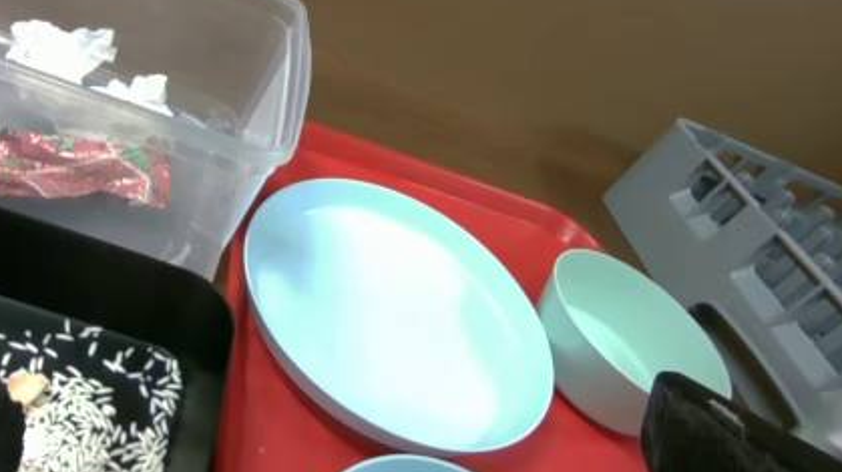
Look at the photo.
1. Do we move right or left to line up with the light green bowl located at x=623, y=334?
right
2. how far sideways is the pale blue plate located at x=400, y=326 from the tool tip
right by 3.8 cm
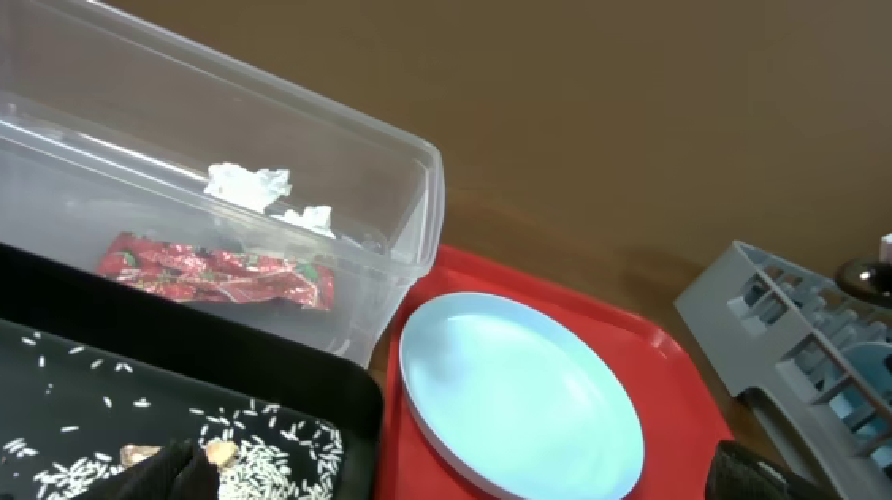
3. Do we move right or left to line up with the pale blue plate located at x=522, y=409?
right
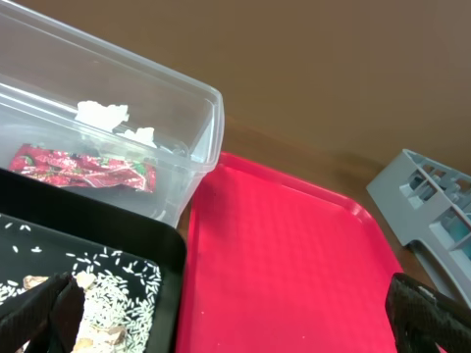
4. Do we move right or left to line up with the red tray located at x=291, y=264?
right
